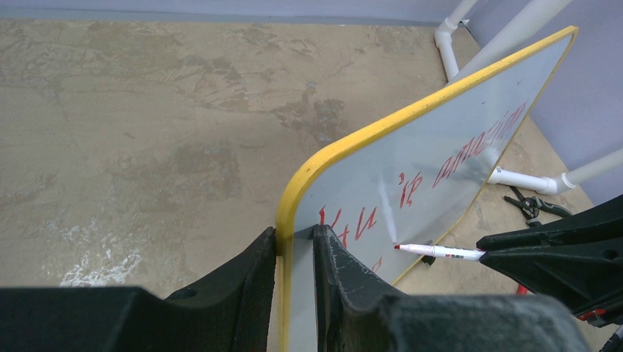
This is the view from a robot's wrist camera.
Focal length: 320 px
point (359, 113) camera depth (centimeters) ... 52.9
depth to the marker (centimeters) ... 27.9
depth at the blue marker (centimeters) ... Not in frame.
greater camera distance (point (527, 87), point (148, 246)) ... point (148, 246)
